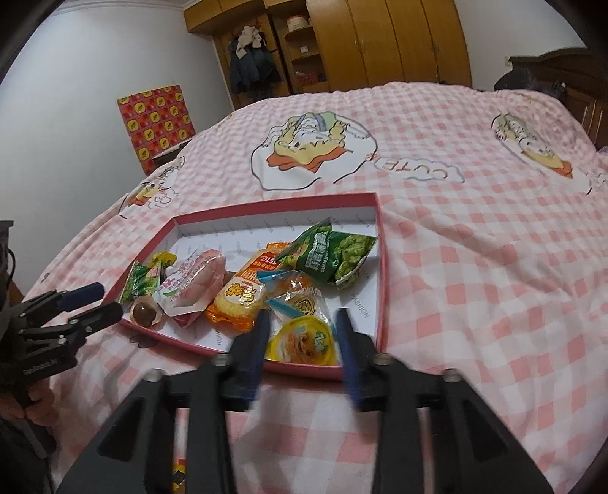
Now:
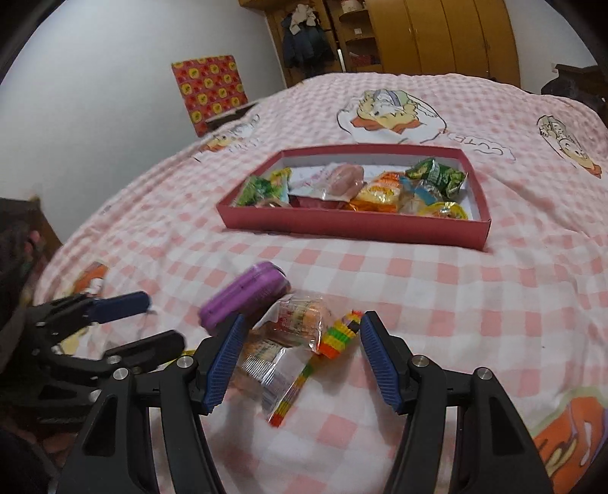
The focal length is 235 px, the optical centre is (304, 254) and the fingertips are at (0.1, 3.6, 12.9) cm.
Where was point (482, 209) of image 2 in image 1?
[381, 310]
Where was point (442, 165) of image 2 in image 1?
[336, 234]
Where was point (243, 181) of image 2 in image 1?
[128, 267]
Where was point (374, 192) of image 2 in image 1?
[230, 297]
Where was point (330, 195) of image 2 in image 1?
[178, 308]
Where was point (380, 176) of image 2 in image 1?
[250, 262]
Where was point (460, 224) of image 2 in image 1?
[316, 370]
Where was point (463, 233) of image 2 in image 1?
[329, 376]
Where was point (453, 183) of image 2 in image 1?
[346, 265]
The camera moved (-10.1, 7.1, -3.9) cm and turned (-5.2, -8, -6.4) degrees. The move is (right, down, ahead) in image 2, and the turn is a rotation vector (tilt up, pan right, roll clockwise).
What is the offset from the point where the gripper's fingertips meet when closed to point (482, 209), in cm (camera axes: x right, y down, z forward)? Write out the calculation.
In image 1: (381, 310)
Lens distortion: too large to triangulate
Depth by eye: about 16.0 cm
Right of the camera: about 15.7 cm
Down from the camera: about -4.0 cm
Offset = (right, down, depth) - fingertips = (15.7, -4.0, 16.0) - (0.1, 3.6, 12.9) = (15.6, -7.6, 3.1) cm
Would the fingertips close on that exact spot? no
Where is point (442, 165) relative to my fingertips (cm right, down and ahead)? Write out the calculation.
In image 1: (336, 234)
Lens distortion: too large to triangulate
Depth by eye: about 21.3 cm
Right of the camera: about 15.2 cm
Down from the camera: about -9.8 cm
Offset = (right, down, depth) - fingertips = (15.2, -9.8, 21.3) - (0.1, 3.6, 12.9) = (15.1, -13.4, 8.4) cm
Would the fingertips close on that exact spot? no
